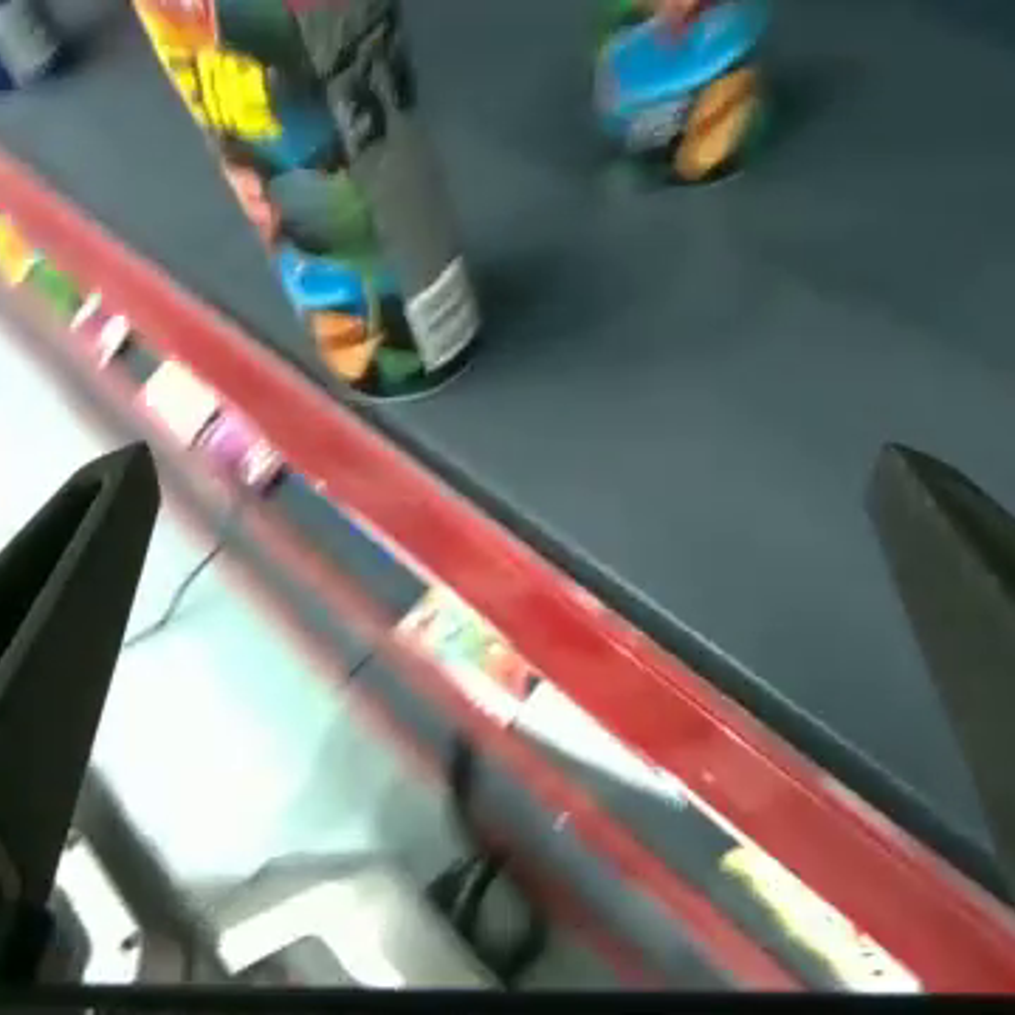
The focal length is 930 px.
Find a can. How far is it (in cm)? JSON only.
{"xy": [286, 69], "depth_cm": 21.7}
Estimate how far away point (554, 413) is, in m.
0.316
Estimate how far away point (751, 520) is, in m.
0.276
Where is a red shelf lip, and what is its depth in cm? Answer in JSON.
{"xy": [951, 931], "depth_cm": 21.5}
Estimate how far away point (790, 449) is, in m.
0.286
